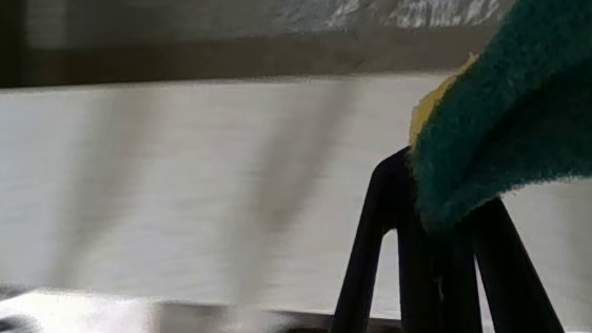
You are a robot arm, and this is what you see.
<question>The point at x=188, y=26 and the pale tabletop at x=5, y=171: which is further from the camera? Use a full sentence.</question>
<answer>Of the point at x=188, y=26 and the pale tabletop at x=5, y=171, the more remote from the camera is the point at x=188, y=26.</answer>
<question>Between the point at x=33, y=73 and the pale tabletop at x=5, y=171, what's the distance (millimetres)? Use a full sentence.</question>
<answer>The vector from the point at x=33, y=73 to the pale tabletop at x=5, y=171 has a length of 265 millimetres.</answer>
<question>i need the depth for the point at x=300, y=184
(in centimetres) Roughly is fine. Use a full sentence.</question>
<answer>Along the camera's viewing axis, the point at x=300, y=184 is 30 centimetres out.</answer>
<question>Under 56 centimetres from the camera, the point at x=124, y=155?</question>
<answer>yep</answer>
